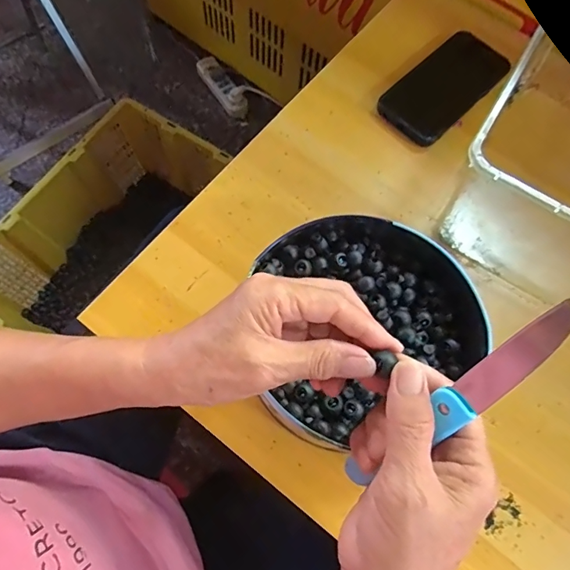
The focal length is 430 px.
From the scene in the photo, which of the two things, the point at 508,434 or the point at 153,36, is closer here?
the point at 508,434

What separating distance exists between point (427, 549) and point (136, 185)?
89.8cm

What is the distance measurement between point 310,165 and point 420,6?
26.6 cm

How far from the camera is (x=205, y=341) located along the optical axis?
237 millimetres

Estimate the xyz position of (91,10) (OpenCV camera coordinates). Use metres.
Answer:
(-0.564, -0.799, 1.250)

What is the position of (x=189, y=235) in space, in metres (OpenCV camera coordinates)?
(-0.095, -0.049, 0.427)

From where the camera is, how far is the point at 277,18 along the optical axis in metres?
0.925

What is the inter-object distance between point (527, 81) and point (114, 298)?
51.9 centimetres

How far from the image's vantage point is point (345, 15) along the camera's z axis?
2.321ft

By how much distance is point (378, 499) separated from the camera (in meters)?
0.211

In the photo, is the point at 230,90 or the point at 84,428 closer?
the point at 84,428

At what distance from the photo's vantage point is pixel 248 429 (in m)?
0.372

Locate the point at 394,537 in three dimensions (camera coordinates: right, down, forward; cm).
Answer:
(5.1, 11.9, 20.2)

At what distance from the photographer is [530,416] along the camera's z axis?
38.4cm

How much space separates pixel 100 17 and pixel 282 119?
1.088m

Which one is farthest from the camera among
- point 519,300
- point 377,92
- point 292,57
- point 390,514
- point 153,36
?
point 153,36

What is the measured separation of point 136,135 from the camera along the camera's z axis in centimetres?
89.1

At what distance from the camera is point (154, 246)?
42.0 centimetres

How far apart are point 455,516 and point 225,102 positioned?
1102 mm

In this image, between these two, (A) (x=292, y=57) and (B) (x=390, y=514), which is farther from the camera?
(A) (x=292, y=57)

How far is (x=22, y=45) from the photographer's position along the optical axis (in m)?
1.096

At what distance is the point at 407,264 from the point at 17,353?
0.316 m

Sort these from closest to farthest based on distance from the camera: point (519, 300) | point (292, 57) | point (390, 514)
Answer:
point (390, 514)
point (519, 300)
point (292, 57)
